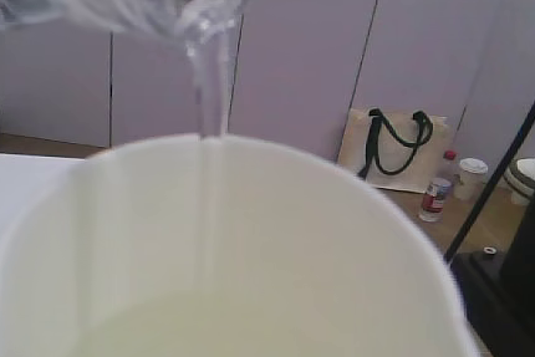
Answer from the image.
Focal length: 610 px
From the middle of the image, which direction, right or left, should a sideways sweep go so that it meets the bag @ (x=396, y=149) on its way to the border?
right
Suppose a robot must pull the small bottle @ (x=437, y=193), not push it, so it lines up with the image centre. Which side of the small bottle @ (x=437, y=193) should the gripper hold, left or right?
left
